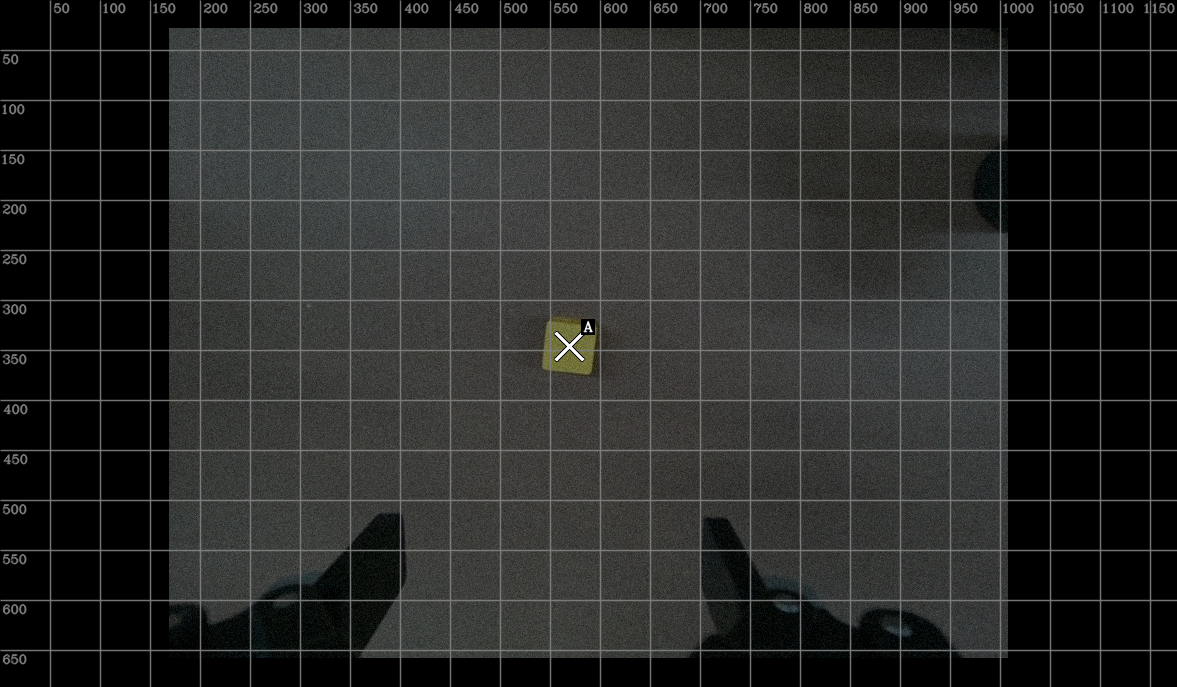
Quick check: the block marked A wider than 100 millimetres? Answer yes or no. No.
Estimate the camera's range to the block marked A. Roughly 504 millimetres.
